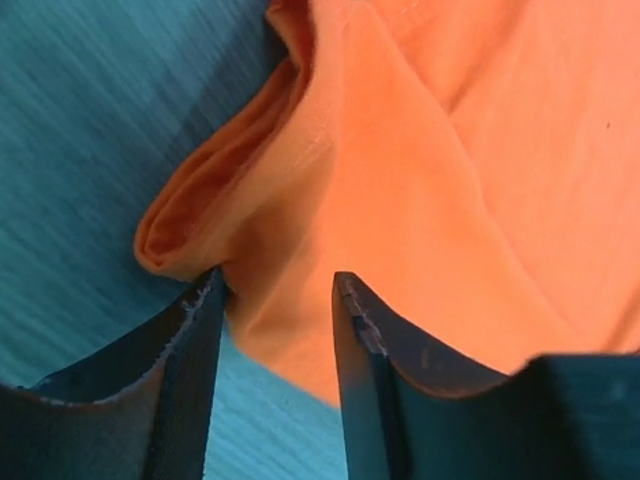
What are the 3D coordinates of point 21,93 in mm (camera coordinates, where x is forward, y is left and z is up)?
(105, 61, 30)

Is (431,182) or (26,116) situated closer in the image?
(26,116)

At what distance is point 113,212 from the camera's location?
0.126 metres

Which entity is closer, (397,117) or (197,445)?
(197,445)

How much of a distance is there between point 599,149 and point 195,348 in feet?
0.914

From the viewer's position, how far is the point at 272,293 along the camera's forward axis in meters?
0.151

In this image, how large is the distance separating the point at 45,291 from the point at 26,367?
19 millimetres

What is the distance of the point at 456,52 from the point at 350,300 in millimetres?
105

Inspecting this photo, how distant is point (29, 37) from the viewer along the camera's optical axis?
103mm

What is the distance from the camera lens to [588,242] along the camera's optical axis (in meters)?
0.329

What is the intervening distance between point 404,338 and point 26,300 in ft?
0.275

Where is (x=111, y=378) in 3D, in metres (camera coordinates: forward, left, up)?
(0.077, 0.030, -0.020)

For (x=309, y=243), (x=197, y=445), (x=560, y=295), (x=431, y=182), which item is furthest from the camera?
(x=560, y=295)

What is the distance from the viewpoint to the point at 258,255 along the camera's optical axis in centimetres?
14.2

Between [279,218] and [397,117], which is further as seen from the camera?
[397,117]

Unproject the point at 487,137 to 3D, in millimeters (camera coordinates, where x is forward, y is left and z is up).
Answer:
(222, -69, 42)

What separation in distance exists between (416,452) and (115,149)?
3.75 inches

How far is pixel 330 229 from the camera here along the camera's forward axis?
16.8cm

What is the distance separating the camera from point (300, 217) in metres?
0.142

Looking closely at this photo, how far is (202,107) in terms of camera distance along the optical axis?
0.437 ft

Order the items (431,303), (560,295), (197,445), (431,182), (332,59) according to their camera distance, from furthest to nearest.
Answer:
(560,295)
(431,303)
(431,182)
(332,59)
(197,445)

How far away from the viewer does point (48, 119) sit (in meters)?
0.110
